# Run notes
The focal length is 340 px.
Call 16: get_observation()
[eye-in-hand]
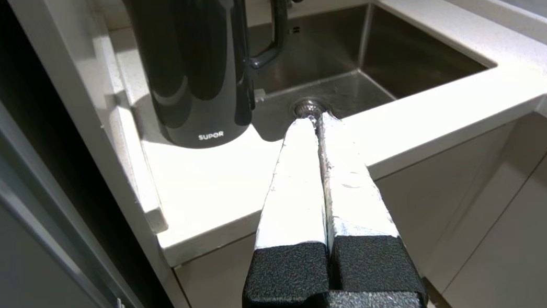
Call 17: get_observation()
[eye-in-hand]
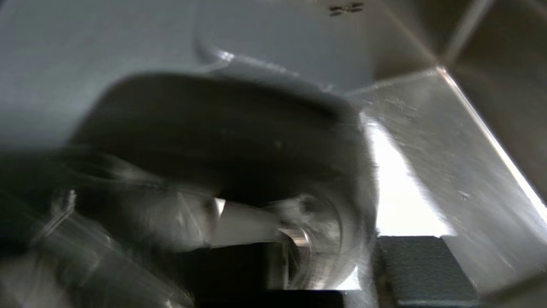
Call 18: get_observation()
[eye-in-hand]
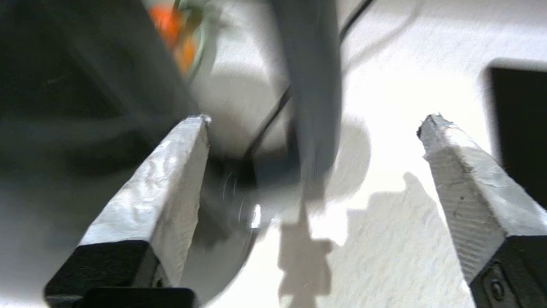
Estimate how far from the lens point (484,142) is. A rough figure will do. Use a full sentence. The distance from the camera to point (484,142) is 28 cm.
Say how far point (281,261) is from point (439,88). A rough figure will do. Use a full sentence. A straight line from point (281,261) to point (439,88) would be 21 cm long.
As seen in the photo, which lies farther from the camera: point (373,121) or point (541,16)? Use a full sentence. Of point (373,121) and point (541,16), the more distant from the viewpoint is point (541,16).
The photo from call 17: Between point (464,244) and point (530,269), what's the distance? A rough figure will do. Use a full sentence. From point (464,244) to point (530,269) it is 9 cm.
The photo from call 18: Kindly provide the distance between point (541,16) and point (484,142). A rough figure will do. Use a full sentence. Between point (541,16) and point (484,142), the distance is 19 cm.
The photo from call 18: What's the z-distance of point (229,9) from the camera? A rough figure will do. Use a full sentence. Judging by eye, point (229,9) is 38 cm from the camera.
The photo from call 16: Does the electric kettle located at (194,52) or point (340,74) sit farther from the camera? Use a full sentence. Comparing point (340,74) and the electric kettle located at (194,52), the more distant object is point (340,74).
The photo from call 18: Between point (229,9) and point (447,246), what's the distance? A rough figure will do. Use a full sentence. A straight line from point (229,9) to point (447,246) would be 32 cm long.
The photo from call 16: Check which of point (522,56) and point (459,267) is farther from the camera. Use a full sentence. Ranking point (522,56) and point (459,267) by depth, the farther comes out as point (459,267).
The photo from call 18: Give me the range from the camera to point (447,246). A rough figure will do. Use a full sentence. The z-distance from the camera to point (447,246) is 24 cm.
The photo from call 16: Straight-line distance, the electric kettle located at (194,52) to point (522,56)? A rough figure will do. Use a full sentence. The distance of the electric kettle located at (194,52) from point (522,56) is about 63 cm.
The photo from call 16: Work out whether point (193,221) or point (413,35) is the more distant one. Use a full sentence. Of point (193,221) and point (413,35), the more remote from the camera is point (413,35).
